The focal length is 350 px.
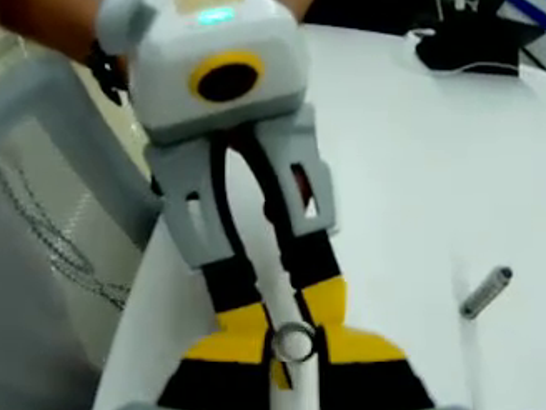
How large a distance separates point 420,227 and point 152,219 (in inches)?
9.23

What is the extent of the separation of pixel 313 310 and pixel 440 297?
0.146 m

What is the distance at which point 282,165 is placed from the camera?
161 mm

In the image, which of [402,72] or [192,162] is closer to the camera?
[192,162]

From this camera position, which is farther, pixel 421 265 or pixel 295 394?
pixel 421 265

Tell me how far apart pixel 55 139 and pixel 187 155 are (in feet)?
0.449

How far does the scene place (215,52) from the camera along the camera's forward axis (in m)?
0.107

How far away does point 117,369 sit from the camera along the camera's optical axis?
0.201m

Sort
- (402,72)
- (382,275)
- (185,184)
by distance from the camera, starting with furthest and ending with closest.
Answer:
(402,72), (382,275), (185,184)

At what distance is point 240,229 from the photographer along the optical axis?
0.284 m

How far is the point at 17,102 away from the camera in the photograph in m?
0.184

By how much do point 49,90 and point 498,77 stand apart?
2.199 ft

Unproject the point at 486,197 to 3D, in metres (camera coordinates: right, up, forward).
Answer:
(0.219, 0.002, 0.313)

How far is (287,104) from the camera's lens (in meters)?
0.156

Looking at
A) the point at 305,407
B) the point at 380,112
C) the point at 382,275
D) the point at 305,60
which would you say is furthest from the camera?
the point at 380,112

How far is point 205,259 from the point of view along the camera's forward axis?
0.498 feet

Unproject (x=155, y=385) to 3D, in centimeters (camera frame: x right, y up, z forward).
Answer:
(-7.6, -11.8, 19.6)

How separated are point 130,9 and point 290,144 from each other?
9.4cm

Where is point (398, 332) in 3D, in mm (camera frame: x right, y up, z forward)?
(87, -93, 226)

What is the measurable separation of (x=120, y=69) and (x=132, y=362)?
194mm

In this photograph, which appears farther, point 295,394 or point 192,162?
point 295,394

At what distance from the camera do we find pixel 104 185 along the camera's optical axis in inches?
10.08

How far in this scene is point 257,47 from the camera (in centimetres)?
11.1
